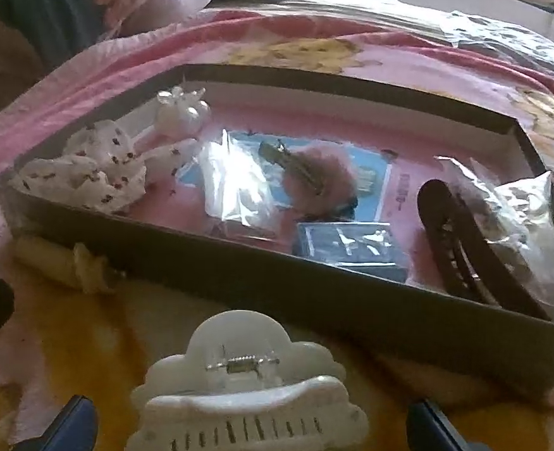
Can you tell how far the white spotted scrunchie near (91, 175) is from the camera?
18.8 centimetres
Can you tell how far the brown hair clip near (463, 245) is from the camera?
16.0 centimetres
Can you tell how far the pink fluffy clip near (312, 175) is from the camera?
19.3 centimetres
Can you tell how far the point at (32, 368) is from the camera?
12.8 centimetres
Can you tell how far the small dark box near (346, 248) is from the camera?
14.9 centimetres
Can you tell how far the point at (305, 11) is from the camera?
94.8 centimetres
